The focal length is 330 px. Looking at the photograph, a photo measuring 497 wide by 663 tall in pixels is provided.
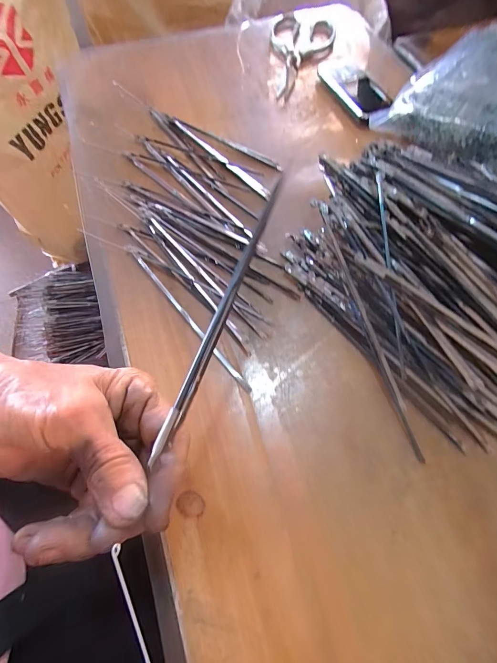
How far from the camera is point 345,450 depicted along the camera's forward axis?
25.5 centimetres

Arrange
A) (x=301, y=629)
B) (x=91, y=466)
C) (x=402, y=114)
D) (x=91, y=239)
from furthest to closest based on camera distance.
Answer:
1. (x=402, y=114)
2. (x=91, y=239)
3. (x=301, y=629)
4. (x=91, y=466)

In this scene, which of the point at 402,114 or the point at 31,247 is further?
the point at 31,247

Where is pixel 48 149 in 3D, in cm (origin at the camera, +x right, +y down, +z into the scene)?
(-45.5, -41.4, 74.7)

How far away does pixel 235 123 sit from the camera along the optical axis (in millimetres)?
441

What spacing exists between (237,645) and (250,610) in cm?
1.9

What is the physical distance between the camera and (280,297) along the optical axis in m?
0.32

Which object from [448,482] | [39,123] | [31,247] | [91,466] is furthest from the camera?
[31,247]

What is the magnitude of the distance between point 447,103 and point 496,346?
0.916 feet

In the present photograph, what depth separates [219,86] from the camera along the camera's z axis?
45.7 cm

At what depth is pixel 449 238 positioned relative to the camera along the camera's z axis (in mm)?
268

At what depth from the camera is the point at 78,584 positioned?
275 mm

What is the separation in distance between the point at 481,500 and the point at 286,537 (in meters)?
0.15

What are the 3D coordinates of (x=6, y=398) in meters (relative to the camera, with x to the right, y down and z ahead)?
(-0.118, 0.033, 0.160)

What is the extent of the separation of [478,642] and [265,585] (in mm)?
136

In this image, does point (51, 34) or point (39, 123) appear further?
point (39, 123)

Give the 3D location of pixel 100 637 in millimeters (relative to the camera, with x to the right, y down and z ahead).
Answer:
(-122, 253, 272)

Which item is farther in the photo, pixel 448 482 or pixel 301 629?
pixel 448 482

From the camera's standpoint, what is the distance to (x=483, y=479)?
248 mm

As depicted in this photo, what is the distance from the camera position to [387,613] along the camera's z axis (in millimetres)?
210

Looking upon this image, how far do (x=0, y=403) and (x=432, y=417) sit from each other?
0.952 ft

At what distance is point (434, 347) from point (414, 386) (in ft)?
0.12

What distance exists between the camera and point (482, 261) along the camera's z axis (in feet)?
0.88
